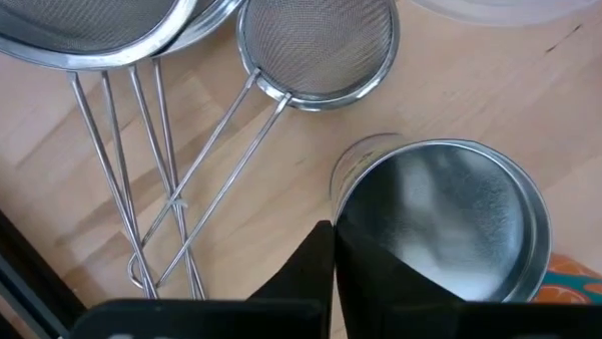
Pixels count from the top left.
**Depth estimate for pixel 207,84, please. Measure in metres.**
Somewhere near 0.192 m.

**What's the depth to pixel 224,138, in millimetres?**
Close to 197 mm.

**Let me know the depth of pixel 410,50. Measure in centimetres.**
18.4 cm from the camera.

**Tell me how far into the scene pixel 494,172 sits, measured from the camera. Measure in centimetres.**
About 11.8 cm.

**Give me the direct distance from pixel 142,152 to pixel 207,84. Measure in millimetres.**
roughly 59 mm

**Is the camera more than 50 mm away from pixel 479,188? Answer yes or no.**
Yes.

